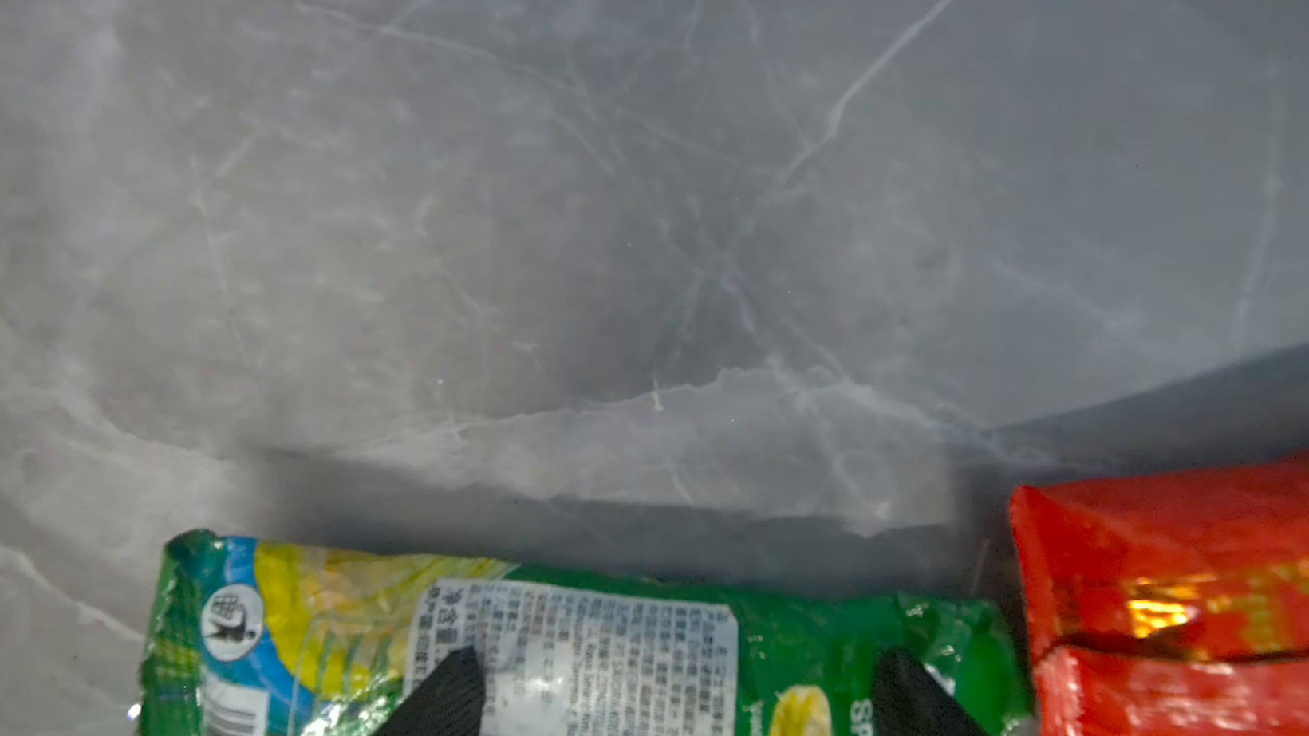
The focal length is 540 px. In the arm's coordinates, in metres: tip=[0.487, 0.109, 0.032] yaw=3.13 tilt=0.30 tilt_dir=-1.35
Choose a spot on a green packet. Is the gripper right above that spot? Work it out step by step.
Green packet: at (680, 719)
Where the gripper would land: (679, 681)
Error right in the image ≈ 0.000 m
Error up in the image ≈ -0.003 m
Image right, in the arm's axes = (cos(yaw), sin(yaw)) = (cos(3.13), sin(3.13)) = (-1.000, 0.012)
Image up, in the arm's axes = (-sin(yaw), cos(yaw)) = (-0.012, -1.000)
Move = error right × image right + error up × image up = 0.000 × (-1.000, 0.012) + (-0.003) × (-0.012, -1.000) = (0.000, 0.003) m
Target = tip + move = (0.487, 0.109) + (0.000, 0.003) = (0.487, 0.112) m
Length of the move = √(0.000² + 0.003²) = 0.003 m
Lined up (within 0.02 m)? 0.003 < 0.02, so yes
